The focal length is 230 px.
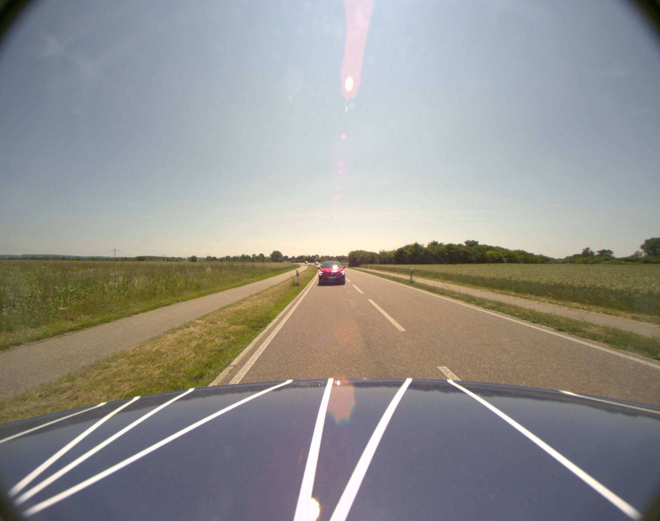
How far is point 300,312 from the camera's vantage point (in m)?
7.85

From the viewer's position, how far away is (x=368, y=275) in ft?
81.4

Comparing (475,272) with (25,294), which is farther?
(475,272)

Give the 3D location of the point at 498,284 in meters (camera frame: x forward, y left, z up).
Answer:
(16.23, -11.71, -1.52)

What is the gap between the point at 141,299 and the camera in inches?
419

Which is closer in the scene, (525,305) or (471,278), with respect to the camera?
(525,305)

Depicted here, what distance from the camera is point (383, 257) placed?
2947 inches

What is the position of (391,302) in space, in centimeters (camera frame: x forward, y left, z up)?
(903, -235, -154)

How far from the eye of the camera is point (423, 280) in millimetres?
24038

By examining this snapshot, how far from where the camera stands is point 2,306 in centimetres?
857

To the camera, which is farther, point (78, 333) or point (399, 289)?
point (399, 289)

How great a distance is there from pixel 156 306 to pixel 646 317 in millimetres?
19139

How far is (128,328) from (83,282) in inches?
281

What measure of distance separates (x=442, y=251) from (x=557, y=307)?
68.1 meters

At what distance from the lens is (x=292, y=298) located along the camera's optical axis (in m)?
10.7

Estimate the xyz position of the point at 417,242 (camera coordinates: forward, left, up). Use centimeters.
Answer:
(7389, -2765, 664)

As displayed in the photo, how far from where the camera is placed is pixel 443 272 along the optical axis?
78.8ft

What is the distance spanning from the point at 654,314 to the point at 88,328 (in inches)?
750

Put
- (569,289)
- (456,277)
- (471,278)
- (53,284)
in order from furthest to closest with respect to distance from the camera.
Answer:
(456,277) > (471,278) > (569,289) > (53,284)

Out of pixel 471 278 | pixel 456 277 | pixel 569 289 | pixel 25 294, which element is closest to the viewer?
pixel 25 294

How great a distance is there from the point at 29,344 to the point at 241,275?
773 inches

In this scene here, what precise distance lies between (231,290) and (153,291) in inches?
194

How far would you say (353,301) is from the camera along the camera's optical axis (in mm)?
9495
